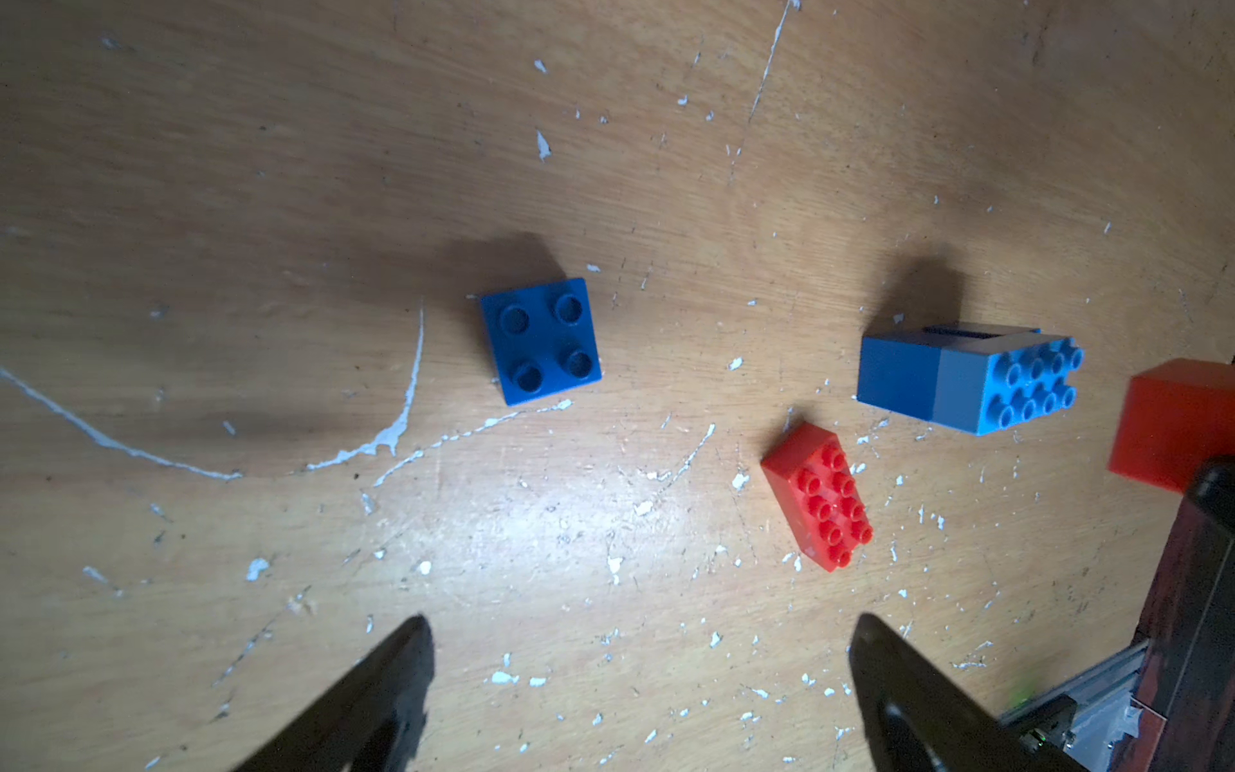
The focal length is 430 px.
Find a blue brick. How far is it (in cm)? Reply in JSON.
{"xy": [538, 320], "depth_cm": 13.0}
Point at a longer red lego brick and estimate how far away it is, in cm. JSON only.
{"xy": [812, 484], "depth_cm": 19.9}
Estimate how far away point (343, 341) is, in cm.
12.7
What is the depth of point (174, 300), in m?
0.110
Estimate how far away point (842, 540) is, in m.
0.217
